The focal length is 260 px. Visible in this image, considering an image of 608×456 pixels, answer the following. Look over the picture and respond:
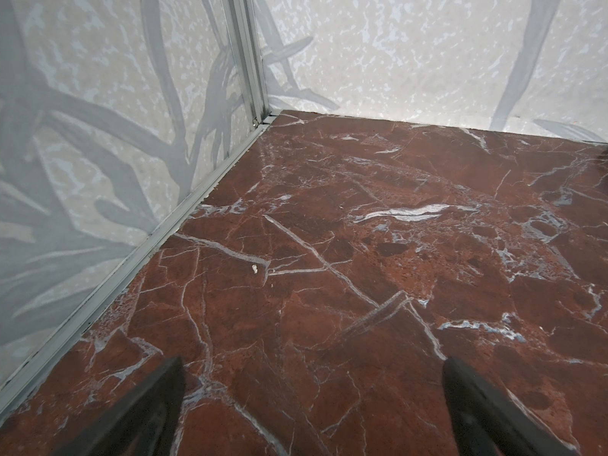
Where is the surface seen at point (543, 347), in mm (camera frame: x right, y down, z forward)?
(159, 74, 162)

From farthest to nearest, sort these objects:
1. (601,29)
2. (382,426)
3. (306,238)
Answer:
(601,29) → (306,238) → (382,426)

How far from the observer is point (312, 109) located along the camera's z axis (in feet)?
1.496

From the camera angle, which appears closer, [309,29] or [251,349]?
[251,349]

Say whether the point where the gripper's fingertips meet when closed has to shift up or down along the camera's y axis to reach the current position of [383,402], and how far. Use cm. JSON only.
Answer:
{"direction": "down", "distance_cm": 4.7}

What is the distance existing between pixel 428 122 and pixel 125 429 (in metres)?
0.462

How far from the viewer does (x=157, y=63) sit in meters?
0.302

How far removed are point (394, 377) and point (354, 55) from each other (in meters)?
0.397

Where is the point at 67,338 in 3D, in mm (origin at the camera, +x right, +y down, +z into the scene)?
(-205, 90, 233)

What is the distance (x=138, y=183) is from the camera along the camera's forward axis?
0.309 metres

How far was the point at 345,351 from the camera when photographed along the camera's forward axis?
0.173 meters

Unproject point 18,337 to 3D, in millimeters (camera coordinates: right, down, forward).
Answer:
(-246, 89, 234)

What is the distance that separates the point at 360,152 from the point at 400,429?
10.83 inches

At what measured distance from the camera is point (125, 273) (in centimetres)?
27.8

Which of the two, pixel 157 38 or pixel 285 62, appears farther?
pixel 285 62

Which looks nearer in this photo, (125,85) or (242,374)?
(242,374)

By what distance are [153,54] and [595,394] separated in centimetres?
46.5

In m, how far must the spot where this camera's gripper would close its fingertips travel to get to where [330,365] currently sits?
0.083

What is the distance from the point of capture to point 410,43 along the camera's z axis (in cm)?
34.6

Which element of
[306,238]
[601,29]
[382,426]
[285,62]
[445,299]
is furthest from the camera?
[285,62]

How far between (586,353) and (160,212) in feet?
1.389

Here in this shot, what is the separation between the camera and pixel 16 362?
23.2cm

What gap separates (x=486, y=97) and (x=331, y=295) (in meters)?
0.360

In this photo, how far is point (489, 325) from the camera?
17.5 cm

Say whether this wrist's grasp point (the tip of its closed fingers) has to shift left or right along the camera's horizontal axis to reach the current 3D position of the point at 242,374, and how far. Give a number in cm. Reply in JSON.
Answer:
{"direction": "left", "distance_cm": 4.3}

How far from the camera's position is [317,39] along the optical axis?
38.4cm

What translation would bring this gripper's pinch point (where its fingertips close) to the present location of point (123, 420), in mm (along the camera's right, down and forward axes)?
(-50, -4, -25)
